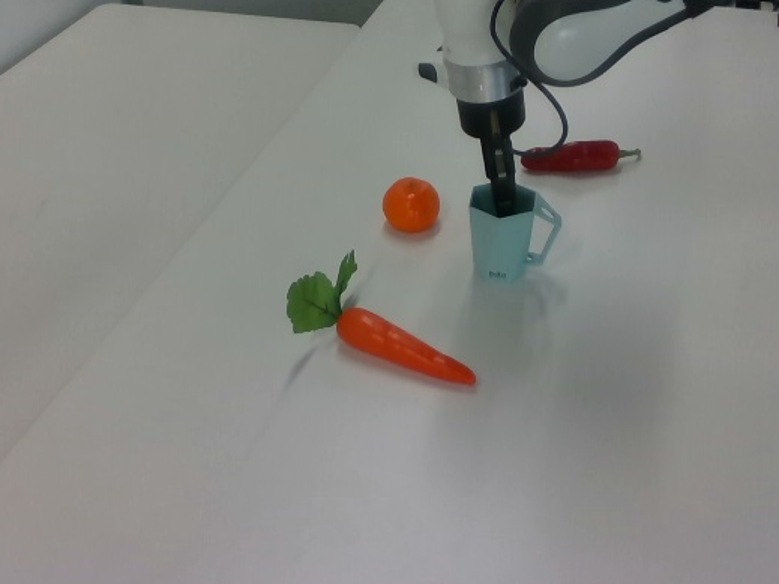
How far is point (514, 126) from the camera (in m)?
1.014
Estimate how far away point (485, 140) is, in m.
1.020
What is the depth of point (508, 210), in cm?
109.3
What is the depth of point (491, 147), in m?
1.025
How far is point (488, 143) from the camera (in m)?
1.022
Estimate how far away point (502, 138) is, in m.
1.017
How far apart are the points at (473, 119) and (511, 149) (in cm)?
6.9
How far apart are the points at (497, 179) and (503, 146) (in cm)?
3.8
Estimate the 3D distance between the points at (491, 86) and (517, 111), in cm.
5.7
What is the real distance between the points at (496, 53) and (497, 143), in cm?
11.7
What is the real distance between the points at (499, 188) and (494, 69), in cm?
14.5
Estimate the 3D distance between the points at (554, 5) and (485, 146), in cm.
25.5
